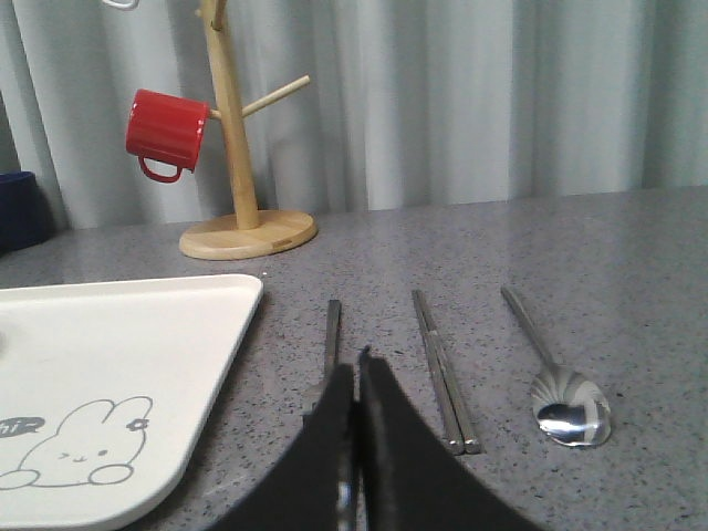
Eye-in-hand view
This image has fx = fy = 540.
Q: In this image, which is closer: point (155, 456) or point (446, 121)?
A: point (155, 456)
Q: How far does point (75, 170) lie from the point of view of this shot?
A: 27.0 inches
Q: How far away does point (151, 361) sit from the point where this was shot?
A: 14.2 inches
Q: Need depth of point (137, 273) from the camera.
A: 20.7 inches
